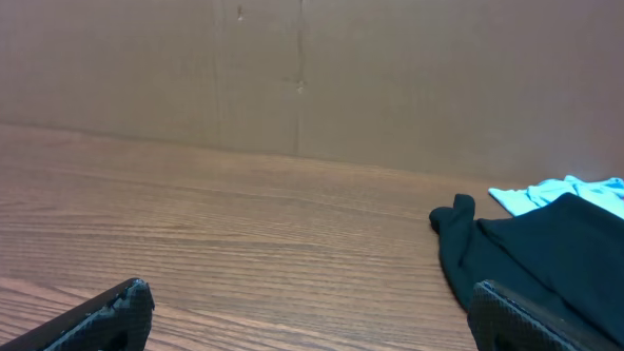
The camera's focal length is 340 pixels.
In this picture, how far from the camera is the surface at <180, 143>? 67.0 cm.
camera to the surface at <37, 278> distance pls 33.5 cm.
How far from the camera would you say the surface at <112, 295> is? 7.9 cm.
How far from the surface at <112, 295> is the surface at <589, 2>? 64.8 cm.
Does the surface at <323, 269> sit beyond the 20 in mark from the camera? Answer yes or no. No.
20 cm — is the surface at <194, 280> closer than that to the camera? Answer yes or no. No.
